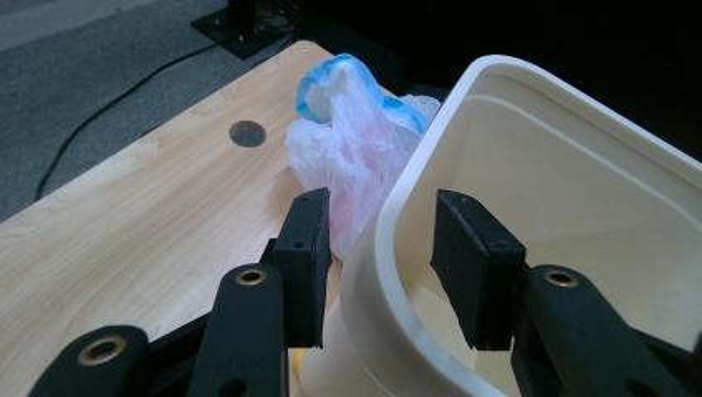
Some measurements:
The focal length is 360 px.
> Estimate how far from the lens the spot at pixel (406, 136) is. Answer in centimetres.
44.9
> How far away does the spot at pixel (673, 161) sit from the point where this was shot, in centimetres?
19.2
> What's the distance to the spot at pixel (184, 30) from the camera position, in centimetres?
152.3
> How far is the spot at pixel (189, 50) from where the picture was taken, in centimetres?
146.6
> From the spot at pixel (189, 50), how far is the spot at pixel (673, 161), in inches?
64.2
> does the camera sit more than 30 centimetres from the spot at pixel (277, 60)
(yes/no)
Yes
